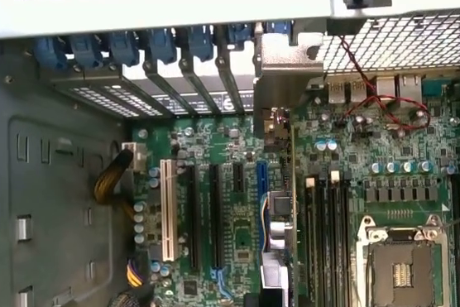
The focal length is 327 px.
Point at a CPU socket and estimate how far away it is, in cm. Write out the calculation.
Position in the image: (404, 267)
Edges: (355, 277), (449, 276)
Apparent size = √((449 - 355)² + (277 - 276)²) = 94 px
Real size ≈ 7.9 cm
Distance from the camera = focal length · real size / apparent size = 327 · 7.9 / 94 = 27.5 cm
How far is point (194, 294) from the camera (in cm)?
28.5
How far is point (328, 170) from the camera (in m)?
0.280
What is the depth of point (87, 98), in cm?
21.7
